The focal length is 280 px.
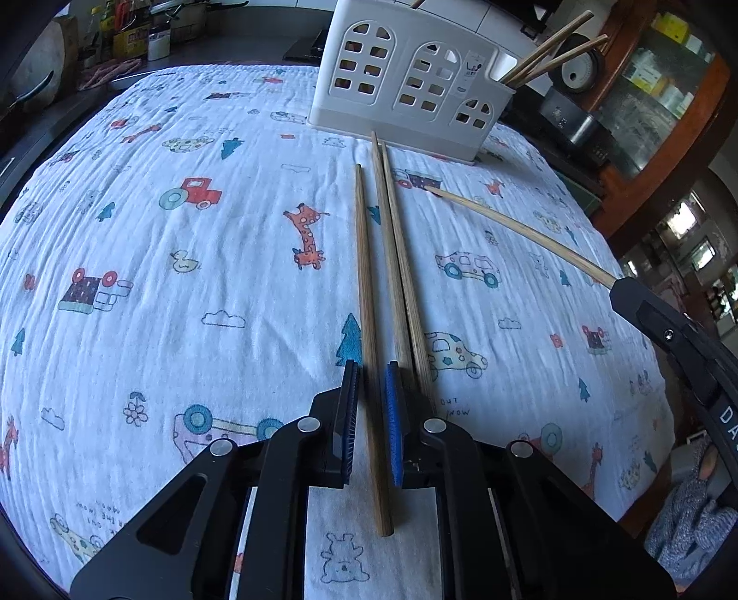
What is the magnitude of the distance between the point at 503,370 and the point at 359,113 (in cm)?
24.7

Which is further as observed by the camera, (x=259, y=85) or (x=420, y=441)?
(x=259, y=85)

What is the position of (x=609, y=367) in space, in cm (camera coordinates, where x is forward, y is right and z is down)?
(18.6, 21.6, 6.3)

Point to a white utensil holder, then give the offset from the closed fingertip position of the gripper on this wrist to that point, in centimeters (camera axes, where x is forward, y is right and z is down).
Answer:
(406, 83), offset (7.1, 3.1, -22.7)

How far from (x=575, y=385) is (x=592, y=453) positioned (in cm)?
5.6

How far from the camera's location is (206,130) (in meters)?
0.196

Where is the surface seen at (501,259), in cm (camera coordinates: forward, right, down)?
(20.3, 10.0, -3.0)

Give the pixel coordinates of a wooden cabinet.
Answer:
(655, 116)

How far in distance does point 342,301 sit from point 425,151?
0.209 meters

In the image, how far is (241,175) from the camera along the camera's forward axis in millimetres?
173

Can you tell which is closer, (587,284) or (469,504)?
(469,504)

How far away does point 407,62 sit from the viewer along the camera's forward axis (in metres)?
0.183

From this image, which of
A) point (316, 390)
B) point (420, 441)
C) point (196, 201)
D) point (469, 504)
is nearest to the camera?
point (469, 504)

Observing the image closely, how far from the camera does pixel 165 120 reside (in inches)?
7.63

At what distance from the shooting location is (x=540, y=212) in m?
0.282

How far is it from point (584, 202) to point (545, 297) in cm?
88.7

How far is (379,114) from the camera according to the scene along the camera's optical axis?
0.229m

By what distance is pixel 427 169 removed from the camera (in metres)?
0.241

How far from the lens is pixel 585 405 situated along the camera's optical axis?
0.155 meters
